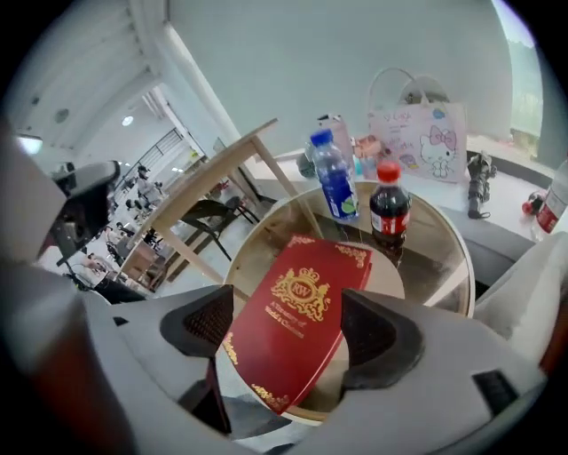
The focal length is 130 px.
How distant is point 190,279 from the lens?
1399 mm

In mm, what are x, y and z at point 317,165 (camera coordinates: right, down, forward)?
(69, -116, 260)

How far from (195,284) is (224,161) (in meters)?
1.428

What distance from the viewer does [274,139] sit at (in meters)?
0.969

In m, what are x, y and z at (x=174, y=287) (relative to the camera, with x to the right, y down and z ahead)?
(-1.517, 0.906, 1.459)

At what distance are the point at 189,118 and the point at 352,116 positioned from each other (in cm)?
255.0

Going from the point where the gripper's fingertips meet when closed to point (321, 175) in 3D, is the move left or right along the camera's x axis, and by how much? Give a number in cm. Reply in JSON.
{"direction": "right", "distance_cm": 8.6}

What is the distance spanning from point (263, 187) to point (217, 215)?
2.142ft

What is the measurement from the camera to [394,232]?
0.581 feet

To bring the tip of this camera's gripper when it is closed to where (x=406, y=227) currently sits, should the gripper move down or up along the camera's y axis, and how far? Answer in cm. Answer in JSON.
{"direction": "up", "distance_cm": 4.5}

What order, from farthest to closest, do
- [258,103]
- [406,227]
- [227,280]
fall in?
1. [258,103]
2. [227,280]
3. [406,227]

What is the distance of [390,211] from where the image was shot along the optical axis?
0.524 feet

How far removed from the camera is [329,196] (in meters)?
0.288

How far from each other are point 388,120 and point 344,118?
0.876 ft

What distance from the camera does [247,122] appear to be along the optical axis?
0.997 m

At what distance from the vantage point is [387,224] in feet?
0.571

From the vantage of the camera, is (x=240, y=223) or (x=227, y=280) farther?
(x=240, y=223)

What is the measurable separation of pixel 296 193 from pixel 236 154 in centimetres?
38.9

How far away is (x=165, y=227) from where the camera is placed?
0.449 m

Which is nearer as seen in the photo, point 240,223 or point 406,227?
point 406,227

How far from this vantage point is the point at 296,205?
54.5 centimetres

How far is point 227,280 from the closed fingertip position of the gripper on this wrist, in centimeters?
36.3

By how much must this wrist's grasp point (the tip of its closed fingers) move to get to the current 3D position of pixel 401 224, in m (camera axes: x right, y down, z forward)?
(0.183, -0.050, 0.057)

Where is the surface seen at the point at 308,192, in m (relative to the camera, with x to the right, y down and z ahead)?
(0.096, -0.117, 0.514)

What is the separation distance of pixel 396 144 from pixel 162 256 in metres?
3.218

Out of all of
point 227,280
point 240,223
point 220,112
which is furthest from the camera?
point 240,223
